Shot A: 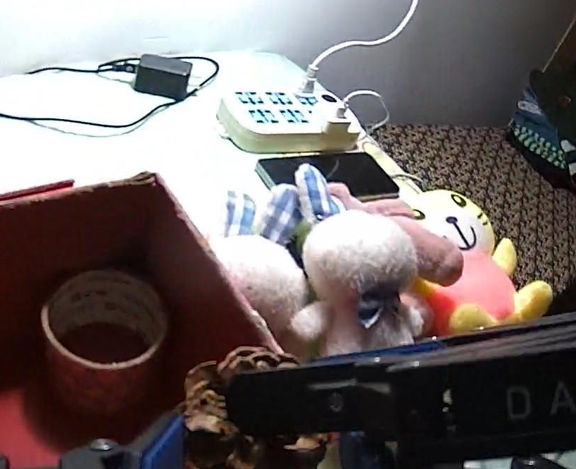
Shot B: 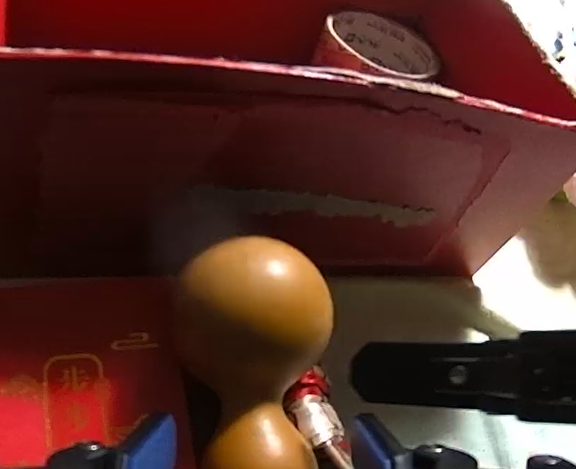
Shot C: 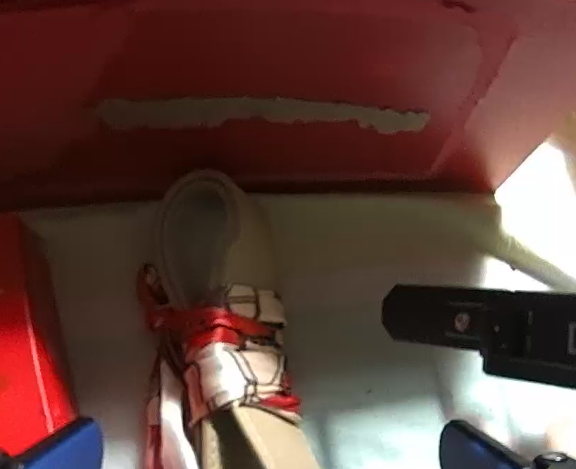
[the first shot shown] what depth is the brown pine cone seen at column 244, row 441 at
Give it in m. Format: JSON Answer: {"estimate_m": 0.141}
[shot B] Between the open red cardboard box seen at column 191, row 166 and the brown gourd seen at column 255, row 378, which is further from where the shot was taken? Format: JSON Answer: {"estimate": "open red cardboard box"}
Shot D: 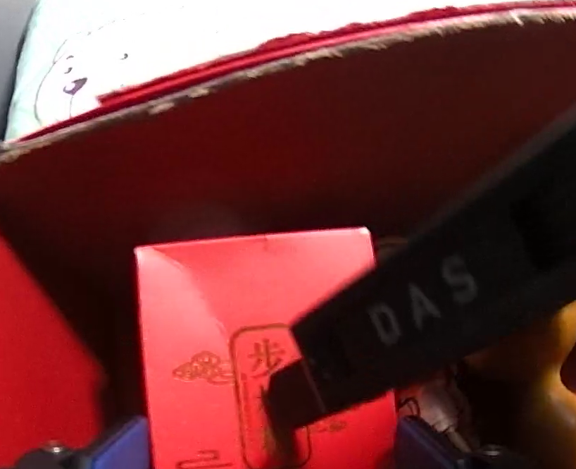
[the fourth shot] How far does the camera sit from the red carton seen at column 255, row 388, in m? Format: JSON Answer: {"estimate_m": 0.156}
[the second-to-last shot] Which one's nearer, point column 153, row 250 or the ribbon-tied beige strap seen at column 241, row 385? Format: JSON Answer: {"estimate": "ribbon-tied beige strap seen at column 241, row 385"}
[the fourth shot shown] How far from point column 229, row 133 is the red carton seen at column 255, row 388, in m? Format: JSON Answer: {"estimate_m": 0.083}
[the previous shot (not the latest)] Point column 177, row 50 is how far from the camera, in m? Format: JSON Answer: {"estimate_m": 0.145}
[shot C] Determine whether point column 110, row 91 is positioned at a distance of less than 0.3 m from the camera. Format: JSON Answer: {"estimate": true}
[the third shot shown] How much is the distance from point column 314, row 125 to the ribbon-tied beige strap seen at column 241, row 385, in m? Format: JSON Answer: {"estimate_m": 0.096}
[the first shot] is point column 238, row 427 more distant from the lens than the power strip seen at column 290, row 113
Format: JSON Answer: {"estimate": false}
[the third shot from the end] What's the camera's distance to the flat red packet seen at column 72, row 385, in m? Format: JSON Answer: {"estimate_m": 0.170}
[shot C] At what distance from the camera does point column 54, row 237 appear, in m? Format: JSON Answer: {"estimate_m": 0.209}
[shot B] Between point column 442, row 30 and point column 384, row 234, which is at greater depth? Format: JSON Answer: {"estimate": "point column 442, row 30"}
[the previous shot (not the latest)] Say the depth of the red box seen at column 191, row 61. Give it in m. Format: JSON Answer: {"estimate_m": 0.151}
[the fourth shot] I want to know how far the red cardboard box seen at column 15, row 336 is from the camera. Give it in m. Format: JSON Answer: {"estimate_m": 0.152}
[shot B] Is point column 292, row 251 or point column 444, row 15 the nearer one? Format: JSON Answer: {"estimate": "point column 292, row 251"}
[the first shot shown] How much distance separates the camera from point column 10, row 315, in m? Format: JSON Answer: {"estimate_m": 0.311}
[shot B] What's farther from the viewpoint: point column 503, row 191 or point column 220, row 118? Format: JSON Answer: {"estimate": "point column 503, row 191"}
